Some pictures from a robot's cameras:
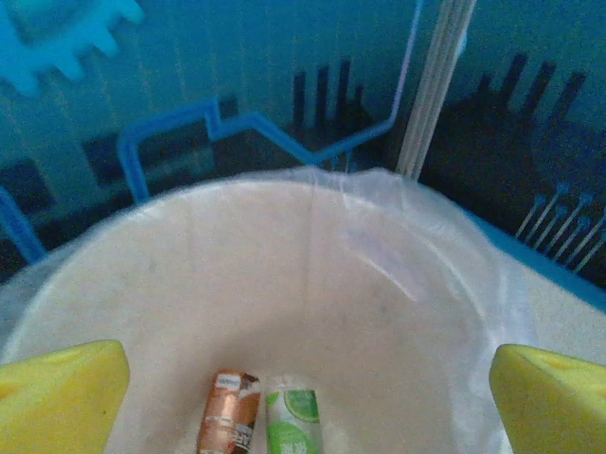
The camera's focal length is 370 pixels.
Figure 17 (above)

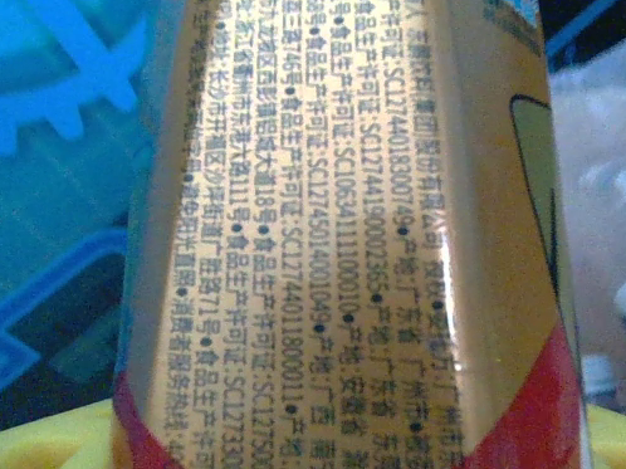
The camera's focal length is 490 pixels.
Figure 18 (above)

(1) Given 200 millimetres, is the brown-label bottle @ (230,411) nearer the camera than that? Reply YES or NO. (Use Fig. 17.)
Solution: NO.
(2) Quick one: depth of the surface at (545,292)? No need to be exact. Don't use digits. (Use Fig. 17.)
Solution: Six hundred six millimetres.
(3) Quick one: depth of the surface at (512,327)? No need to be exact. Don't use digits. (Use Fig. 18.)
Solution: Fifty-five millimetres.
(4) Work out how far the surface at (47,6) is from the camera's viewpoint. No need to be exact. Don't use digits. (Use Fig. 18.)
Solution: Two hundred sixty-eight millimetres.
